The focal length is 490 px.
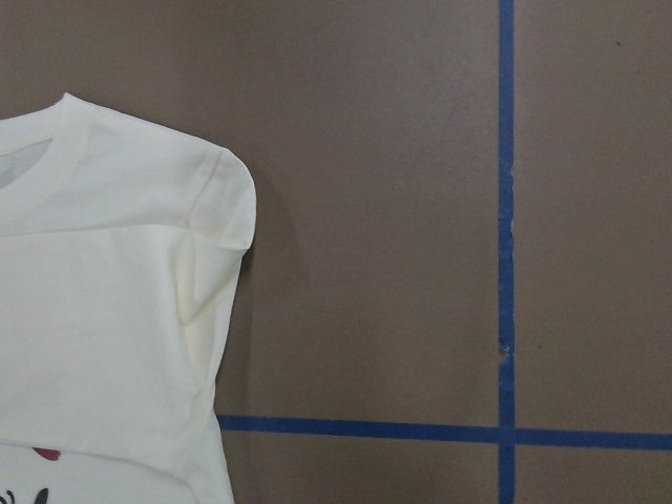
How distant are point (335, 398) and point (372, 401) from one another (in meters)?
0.024

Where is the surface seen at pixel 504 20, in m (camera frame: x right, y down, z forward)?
(0.119, -0.163, 0.344)

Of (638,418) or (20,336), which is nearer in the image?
(638,418)

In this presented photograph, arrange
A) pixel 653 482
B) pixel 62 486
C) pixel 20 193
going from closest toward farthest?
pixel 653 482
pixel 62 486
pixel 20 193

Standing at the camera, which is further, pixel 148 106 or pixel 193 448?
pixel 148 106

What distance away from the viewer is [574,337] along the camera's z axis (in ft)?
1.028

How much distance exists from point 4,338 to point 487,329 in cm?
34.1

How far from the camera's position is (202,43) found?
1.199 feet

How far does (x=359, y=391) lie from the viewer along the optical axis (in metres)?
0.322

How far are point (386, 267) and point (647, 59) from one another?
8.98 inches

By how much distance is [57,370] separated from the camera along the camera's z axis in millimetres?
343

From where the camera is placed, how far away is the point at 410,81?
0.345m

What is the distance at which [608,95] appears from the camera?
33.0 centimetres

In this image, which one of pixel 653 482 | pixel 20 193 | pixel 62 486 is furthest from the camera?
pixel 20 193

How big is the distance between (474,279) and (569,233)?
0.070 m

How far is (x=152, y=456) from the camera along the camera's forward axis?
32.8 centimetres

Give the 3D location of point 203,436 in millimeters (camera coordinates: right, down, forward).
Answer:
(-89, 124, 323)

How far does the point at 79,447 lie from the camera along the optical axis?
33.2cm

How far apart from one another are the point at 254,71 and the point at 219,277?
15.4 cm

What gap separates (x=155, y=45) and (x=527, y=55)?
273 mm

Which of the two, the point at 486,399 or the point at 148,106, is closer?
the point at 486,399

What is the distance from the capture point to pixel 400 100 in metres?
0.344

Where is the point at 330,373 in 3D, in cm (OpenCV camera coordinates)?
(-0.5, 8.2, 32.6)
